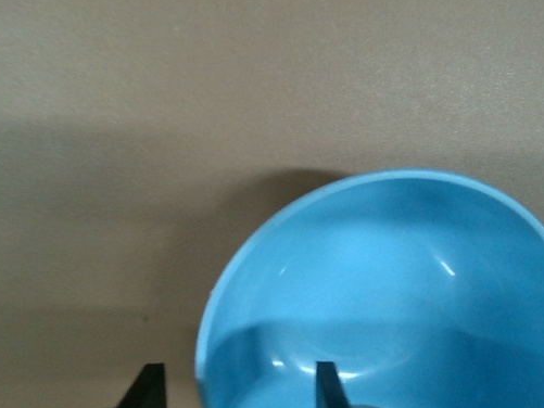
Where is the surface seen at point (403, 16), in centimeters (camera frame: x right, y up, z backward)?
(5.4, 7.7, -17.6)

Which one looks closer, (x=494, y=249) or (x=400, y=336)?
(x=494, y=249)

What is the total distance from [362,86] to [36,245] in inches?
6.17

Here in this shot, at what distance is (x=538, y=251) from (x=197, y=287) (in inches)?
5.34

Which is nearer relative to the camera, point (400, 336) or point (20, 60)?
point (20, 60)

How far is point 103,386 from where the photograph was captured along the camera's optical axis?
19.6cm

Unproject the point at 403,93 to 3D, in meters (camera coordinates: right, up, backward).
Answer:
(0.056, 0.047, -0.182)

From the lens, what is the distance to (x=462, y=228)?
166 mm

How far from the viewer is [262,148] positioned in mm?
182

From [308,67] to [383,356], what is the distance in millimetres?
136

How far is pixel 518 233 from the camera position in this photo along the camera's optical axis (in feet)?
0.478

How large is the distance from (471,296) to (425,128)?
7.6cm

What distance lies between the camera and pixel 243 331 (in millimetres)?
174

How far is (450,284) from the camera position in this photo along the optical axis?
187 millimetres

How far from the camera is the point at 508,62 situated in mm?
184

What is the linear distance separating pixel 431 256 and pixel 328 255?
0.046 metres

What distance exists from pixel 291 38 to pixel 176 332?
0.139 m

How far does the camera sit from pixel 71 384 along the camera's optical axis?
0.638 feet

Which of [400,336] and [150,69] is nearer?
[150,69]

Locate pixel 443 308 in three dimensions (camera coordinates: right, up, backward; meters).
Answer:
(0.079, -0.048, -0.191)

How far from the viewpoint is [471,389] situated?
0.586 feet
